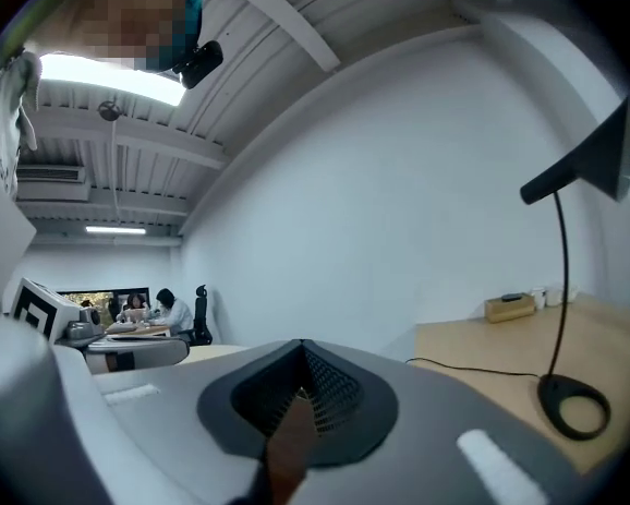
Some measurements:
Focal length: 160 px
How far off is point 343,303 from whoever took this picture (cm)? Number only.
103.6

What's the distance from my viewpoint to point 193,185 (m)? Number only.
2.330

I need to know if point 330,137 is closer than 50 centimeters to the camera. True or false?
False

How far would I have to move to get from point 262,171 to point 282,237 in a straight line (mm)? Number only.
756

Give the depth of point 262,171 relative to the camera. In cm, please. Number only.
152.4

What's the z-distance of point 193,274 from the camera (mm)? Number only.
2613

